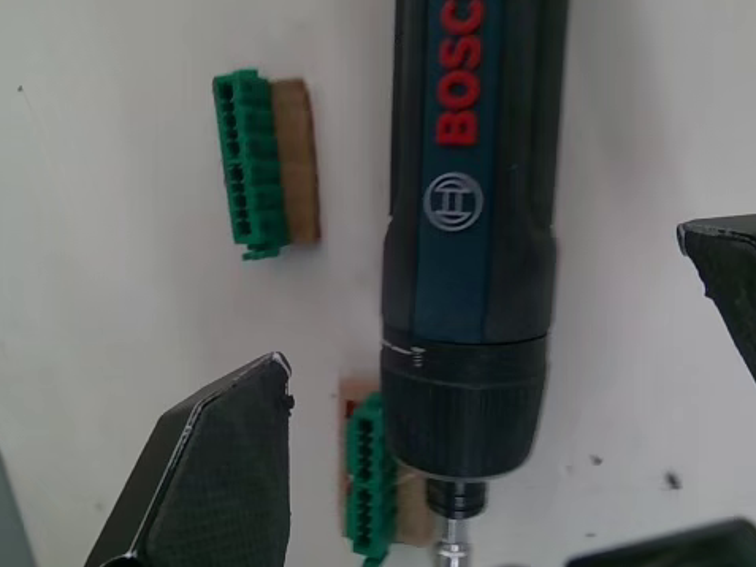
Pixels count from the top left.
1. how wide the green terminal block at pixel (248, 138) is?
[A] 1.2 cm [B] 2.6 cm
A
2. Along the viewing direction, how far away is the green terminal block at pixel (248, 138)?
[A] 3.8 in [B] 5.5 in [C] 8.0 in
B
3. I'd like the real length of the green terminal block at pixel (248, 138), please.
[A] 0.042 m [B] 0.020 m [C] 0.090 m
A
